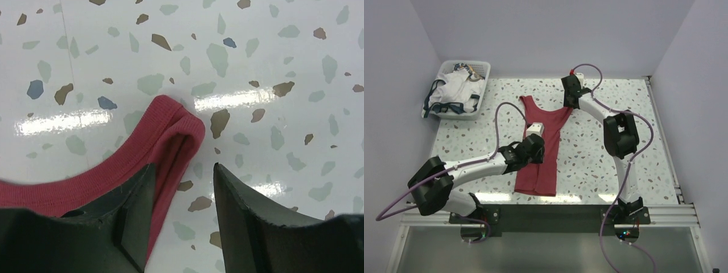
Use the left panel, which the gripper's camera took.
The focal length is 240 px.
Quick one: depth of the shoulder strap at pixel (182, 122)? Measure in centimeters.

17.8

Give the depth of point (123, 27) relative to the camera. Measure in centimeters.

18.7

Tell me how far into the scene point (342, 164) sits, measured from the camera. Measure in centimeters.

20.2

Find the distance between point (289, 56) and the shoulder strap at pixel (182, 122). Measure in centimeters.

10.2

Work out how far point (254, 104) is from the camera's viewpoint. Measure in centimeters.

19.5

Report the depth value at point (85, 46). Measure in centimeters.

18.8

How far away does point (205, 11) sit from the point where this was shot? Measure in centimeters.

18.7

